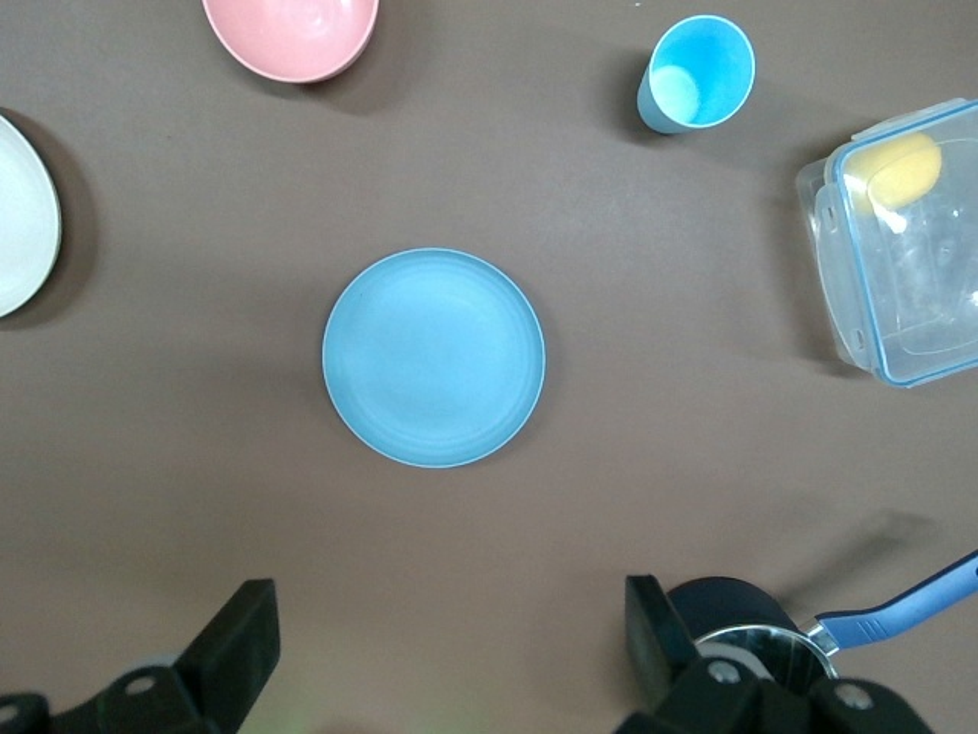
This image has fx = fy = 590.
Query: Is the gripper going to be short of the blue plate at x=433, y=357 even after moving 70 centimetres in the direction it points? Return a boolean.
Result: false
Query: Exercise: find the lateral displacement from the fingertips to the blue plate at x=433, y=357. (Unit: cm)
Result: left by 4.1 centimetres
